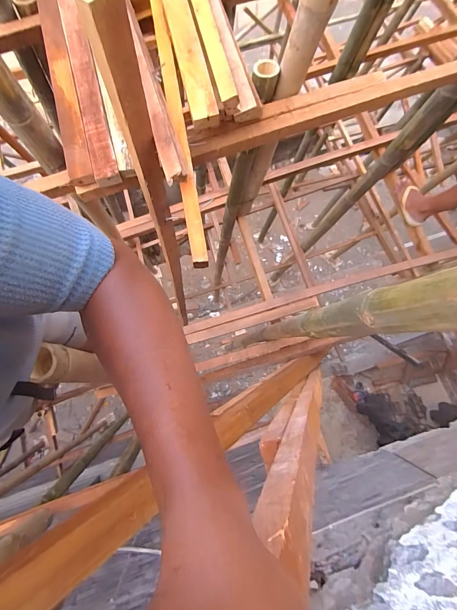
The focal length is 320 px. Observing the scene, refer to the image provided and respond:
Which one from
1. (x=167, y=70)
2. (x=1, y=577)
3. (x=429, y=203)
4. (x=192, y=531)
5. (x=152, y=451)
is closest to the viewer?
(x=192, y=531)

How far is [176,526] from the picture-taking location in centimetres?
17.9

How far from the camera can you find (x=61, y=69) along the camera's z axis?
715 mm

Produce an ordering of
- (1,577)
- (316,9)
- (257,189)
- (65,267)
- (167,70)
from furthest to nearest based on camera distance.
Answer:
1. (257,189)
2. (167,70)
3. (316,9)
4. (1,577)
5. (65,267)

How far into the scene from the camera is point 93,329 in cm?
26.7

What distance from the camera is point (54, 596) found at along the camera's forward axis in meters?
0.373

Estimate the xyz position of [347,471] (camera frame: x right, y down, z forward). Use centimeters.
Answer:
(47.2, 65.6, 147.3)

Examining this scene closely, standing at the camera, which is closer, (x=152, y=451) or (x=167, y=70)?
(x=152, y=451)

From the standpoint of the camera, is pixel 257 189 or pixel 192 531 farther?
pixel 257 189

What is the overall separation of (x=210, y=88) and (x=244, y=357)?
1.097m

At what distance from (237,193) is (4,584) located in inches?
51.65

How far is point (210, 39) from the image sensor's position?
673mm

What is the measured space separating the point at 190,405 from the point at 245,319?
1257mm

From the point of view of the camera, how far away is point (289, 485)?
35.5cm

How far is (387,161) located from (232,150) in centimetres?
111.2

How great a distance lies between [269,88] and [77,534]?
0.976 meters

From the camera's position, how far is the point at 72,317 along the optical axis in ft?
2.339

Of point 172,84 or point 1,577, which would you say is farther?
point 172,84

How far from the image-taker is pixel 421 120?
49.68 inches

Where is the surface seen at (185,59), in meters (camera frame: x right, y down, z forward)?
(-0.103, -0.590, 0.671)

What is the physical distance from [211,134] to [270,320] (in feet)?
2.967

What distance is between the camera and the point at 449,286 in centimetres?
35.8

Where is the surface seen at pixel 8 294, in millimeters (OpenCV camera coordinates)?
(-156, -9, 210)
